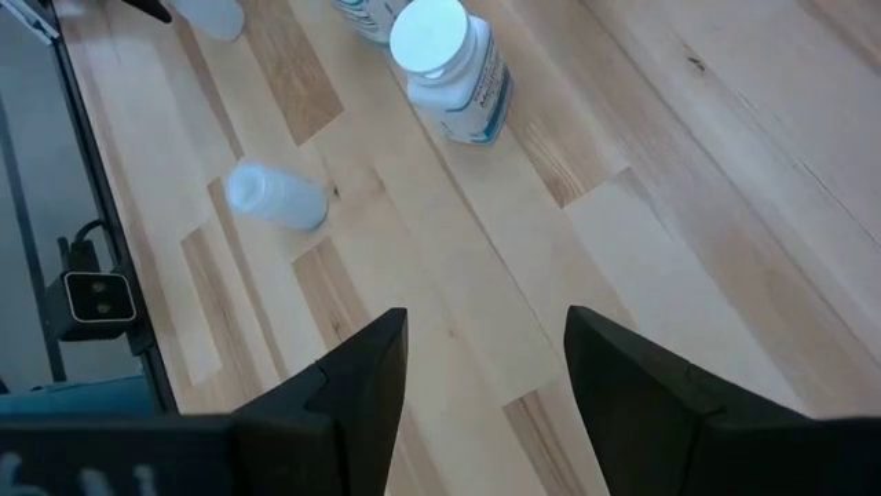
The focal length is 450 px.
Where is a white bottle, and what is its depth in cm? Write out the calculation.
Pixel: (270, 194)
Edges: (227, 182), (326, 211)
Size in pixels = √((326 - 227)² + (211 - 182)²) = 103 px
Physical size ≈ 6.5 cm
Distance = focal length × physical size / size in pixels = 450 × 6.5 / 103 = 28.4 cm
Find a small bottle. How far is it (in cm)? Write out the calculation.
Pixel: (460, 83)
Edges: (407, 91), (497, 53)
Size in pixels = √((497 - 407)² + (91 - 53)²) = 98 px
Physical size ≈ 5.2 cm
Distance = focal length × physical size / size in pixels = 450 × 5.2 / 98 = 23.9 cm
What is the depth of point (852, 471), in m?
0.04
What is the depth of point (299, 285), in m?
0.32
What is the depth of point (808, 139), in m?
0.22
